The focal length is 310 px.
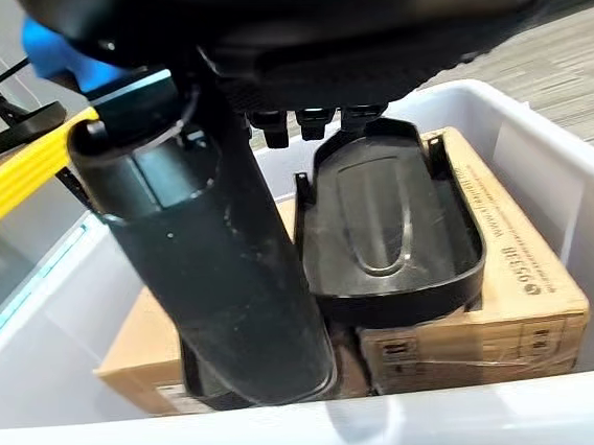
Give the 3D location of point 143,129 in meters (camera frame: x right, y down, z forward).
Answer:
(-0.025, -0.015, 0.050)

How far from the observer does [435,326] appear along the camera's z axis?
210 mm

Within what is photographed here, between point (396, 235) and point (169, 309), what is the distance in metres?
0.211

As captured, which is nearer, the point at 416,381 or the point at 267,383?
the point at 267,383

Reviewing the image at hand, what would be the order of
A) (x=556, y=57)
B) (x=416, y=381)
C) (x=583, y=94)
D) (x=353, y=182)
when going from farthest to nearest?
(x=556, y=57), (x=583, y=94), (x=353, y=182), (x=416, y=381)

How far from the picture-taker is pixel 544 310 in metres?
0.199

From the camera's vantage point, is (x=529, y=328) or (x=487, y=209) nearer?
(x=529, y=328)

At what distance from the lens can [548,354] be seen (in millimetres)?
219

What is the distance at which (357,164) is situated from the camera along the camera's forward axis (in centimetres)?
32.6

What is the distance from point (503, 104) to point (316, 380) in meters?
0.356

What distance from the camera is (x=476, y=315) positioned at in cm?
20.8

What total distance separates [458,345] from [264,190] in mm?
213

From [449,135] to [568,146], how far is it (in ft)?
0.415

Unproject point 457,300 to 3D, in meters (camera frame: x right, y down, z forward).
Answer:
(0.094, 0.046, 0.193)

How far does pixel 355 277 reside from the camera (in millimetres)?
227

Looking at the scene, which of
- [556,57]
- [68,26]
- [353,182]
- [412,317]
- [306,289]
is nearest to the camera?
[68,26]

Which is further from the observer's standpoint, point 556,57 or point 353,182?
point 556,57

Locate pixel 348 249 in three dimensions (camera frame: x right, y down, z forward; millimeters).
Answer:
(40, 20, 249)

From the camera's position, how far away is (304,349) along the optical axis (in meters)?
0.068

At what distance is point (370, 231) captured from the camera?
0.842 feet

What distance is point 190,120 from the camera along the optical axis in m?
0.048

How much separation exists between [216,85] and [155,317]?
1.148 ft
